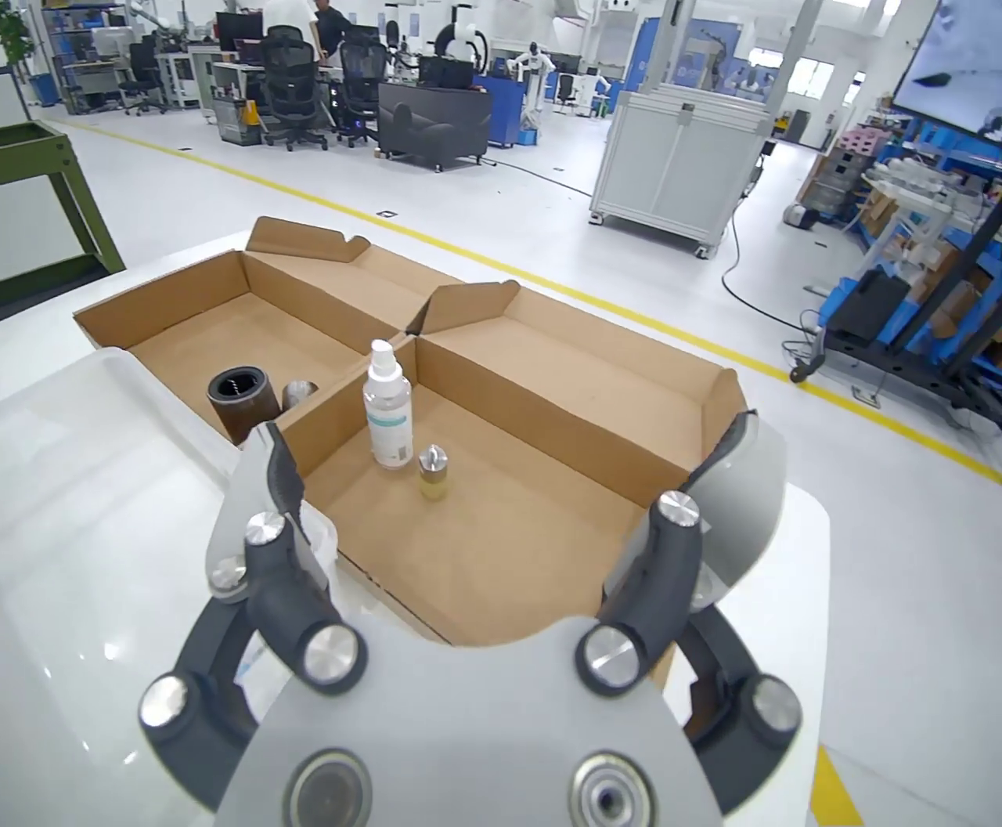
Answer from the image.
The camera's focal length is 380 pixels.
**What would you say the width of the spray bottle is?**
1.5 in.

**Distance from the black cylinder near [236, 399] to the spray bottle near [389, 414]?**
5.5 in.

**Could you estimate how far the spray bottle is from the camera?**
12.3 in.

